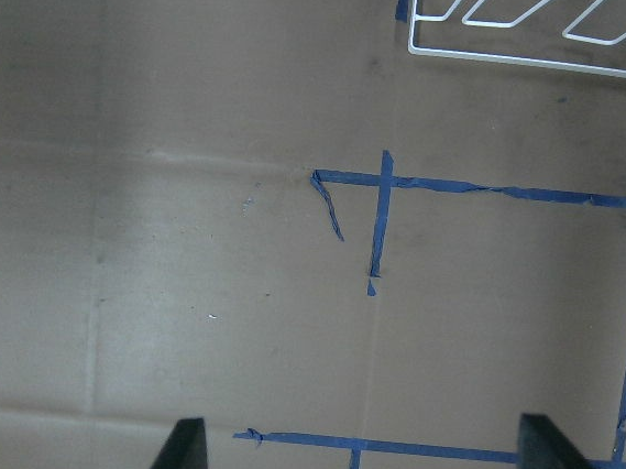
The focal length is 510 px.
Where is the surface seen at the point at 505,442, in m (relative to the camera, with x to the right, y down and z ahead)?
(0.176, 0.190, 0.462)

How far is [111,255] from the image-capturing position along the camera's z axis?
17.99 inches

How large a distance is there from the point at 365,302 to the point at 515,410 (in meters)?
0.169

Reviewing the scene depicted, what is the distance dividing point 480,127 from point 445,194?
0.064 meters

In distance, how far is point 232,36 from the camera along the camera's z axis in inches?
17.27

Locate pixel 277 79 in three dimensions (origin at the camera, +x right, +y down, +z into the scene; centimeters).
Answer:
(-3.0, -13.2, 44.1)

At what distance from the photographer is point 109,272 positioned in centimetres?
45.8

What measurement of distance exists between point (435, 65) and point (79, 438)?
463 mm

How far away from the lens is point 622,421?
0.457 metres

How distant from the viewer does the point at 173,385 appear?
0.466m

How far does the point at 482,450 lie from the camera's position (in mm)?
462

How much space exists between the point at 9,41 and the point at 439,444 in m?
0.520

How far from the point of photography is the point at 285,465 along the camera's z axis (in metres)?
0.469

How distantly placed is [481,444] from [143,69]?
44.8cm

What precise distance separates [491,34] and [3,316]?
1.622ft

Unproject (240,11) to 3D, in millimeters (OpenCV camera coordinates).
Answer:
(-61, -188, 437)

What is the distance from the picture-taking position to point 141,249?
1.495 ft

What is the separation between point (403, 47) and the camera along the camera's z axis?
1.430 ft
